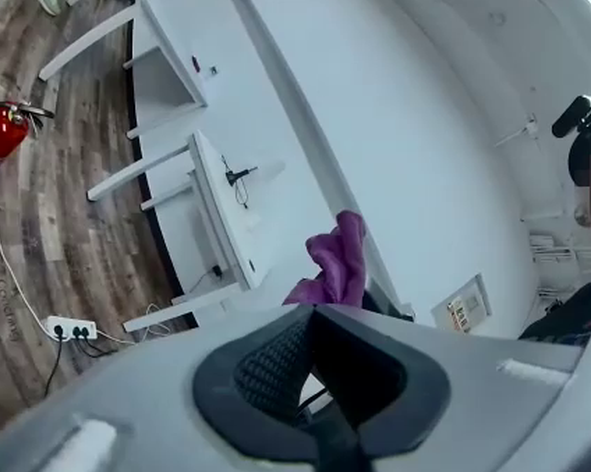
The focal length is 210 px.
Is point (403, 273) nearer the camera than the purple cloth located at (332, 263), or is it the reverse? The purple cloth located at (332, 263)
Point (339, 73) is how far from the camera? 1.34 m
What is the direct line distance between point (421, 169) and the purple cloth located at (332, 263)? 1.56 m
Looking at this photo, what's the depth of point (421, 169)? 1.36 m
